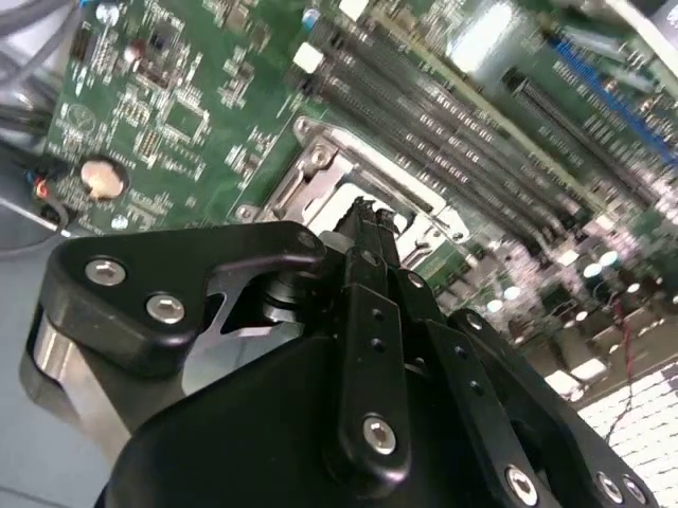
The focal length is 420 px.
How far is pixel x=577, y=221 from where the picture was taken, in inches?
about 7.7 inches
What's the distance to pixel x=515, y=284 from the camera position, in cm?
about 22.6 centimeters
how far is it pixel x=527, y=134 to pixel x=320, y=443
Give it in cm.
about 16.5 centimeters
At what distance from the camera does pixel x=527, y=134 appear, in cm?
about 18.1 centimeters
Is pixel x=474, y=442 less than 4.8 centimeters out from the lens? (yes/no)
no
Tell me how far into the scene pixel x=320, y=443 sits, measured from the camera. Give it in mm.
about 64 millimeters
